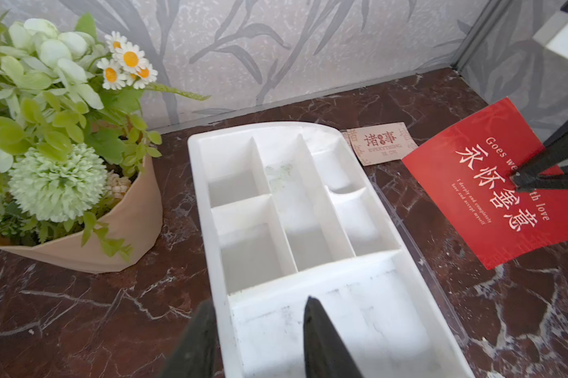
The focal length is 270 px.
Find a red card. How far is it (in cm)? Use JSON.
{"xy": [463, 165], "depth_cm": 25.5}
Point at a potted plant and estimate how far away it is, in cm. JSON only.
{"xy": [38, 165], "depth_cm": 20.3}
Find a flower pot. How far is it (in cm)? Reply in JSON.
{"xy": [132, 219], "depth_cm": 33.8}
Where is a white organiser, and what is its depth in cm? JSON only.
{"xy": [300, 235], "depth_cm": 26.5}
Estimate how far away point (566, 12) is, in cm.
17.8
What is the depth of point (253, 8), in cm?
49.9
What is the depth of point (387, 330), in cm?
22.6
